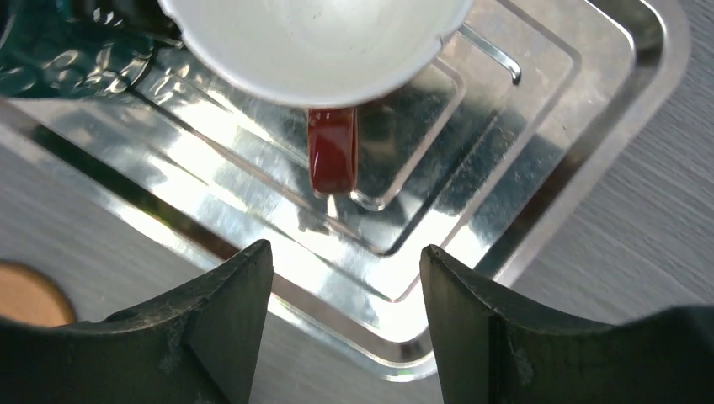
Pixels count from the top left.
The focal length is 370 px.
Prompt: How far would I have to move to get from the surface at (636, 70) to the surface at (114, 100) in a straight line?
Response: 11.4 inches

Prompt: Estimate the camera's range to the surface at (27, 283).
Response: 9.1 inches

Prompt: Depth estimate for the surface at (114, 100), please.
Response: 8.2 inches

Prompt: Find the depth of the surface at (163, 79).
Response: 8.1 inches

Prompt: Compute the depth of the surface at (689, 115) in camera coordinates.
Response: 7.8 inches

